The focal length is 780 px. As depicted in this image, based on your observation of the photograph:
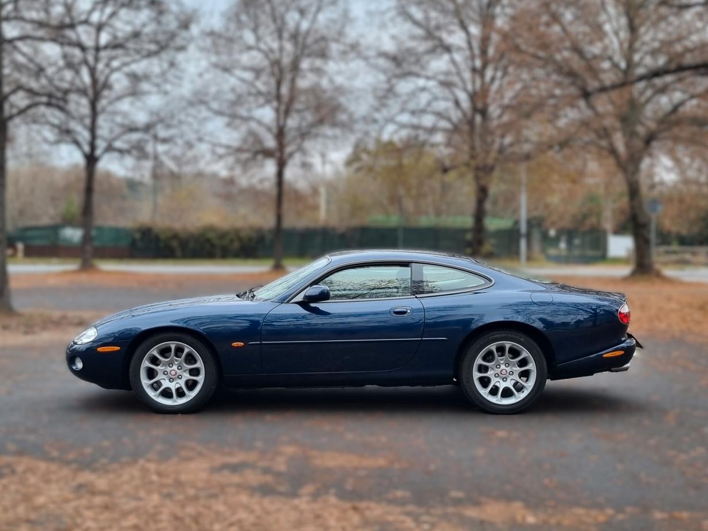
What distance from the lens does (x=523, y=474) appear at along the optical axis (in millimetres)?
4752

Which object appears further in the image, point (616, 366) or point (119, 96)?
point (119, 96)

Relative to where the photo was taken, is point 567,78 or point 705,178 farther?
point 705,178

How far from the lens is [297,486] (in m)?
4.51

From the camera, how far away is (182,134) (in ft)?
105

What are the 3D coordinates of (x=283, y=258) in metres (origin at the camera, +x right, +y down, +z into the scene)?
(-4.65, -0.47, 51.81)

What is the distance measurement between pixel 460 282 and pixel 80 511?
333 centimetres

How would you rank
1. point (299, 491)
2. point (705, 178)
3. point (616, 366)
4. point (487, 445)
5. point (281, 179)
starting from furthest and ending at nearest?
point (281, 179), point (705, 178), point (616, 366), point (487, 445), point (299, 491)

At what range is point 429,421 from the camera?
5852mm

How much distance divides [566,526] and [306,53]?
31.0 meters

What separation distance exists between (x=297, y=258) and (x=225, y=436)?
47.1 m

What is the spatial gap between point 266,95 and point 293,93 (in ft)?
3.79

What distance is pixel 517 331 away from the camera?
6010mm

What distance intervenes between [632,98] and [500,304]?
23.2m

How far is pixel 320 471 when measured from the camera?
4782 millimetres

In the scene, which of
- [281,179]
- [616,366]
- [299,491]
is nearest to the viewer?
[299,491]

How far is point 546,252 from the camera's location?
49.5 meters

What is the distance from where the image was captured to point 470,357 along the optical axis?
5.91 m

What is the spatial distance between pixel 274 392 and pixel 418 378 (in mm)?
1420

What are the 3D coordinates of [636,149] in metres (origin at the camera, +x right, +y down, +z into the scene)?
(9.80, -4.01, 27.18)

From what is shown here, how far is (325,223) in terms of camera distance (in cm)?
5310

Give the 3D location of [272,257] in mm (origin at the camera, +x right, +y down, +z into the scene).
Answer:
(-5536, -562, 52999)

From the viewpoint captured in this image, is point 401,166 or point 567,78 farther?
point 401,166
